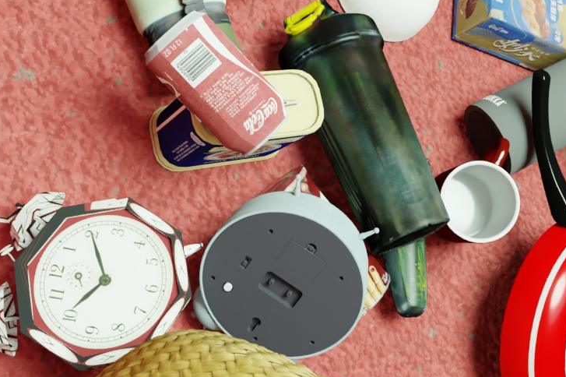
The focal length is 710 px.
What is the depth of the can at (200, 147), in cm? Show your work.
Edges: (152, 151), (320, 97)
True size ≈ 14.2 cm
Size in the image = √((320 - 152)² + (151 - 97)²) = 176 px
Distance = focal length × true size / size in the image = 710 × 14.2 / 176 = 57.3 cm
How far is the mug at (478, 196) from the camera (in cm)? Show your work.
Edges: (498, 138), (497, 239)
True size ≈ 9.5 cm
Size in the image = √((498 - 497)² + (239 - 138)²) = 101 px
Distance = focal length × true size / size in the image = 710 × 9.5 / 101 = 66.8 cm
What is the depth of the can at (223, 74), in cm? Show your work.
Edges: (167, 31), (269, 137)
True size ≈ 10.1 cm
Size in the image = √((269 - 167)² + (137 - 31)²) = 147 px
Distance = focal length × true size / size in the image = 710 × 10.1 / 147 = 48.8 cm
